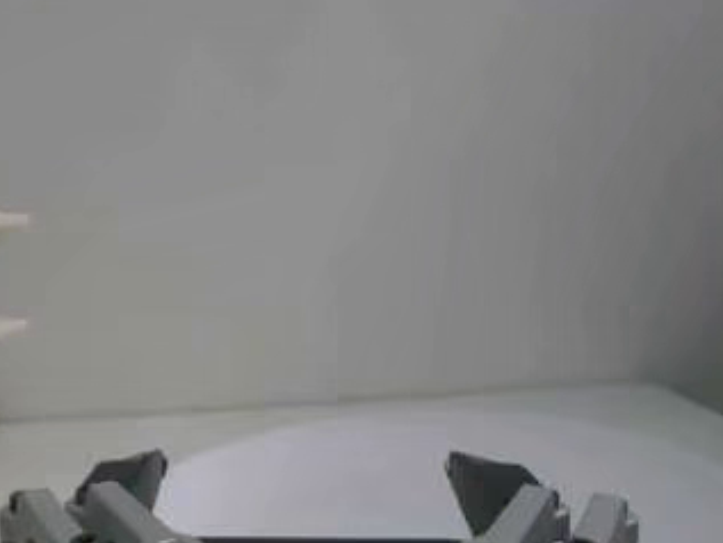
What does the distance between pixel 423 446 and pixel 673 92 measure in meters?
0.41

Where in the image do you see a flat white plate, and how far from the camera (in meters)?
[673,496], 0.399 meters

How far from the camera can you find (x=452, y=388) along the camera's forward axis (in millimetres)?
726

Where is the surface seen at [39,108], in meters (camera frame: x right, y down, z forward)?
(-0.305, -0.155, 0.690)

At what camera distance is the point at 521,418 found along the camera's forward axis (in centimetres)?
53.7

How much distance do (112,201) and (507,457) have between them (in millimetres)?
426

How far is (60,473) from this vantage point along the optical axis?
54.0 centimetres

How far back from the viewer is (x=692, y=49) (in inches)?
28.18

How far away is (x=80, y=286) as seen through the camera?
0.70 meters

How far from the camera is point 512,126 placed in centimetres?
71.1

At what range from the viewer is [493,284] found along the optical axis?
0.72 m

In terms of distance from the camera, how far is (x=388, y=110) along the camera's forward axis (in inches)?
27.69

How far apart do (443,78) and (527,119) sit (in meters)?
0.09

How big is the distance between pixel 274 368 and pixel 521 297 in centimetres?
23.9

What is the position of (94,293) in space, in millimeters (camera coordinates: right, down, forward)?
(-257, 21, 703)
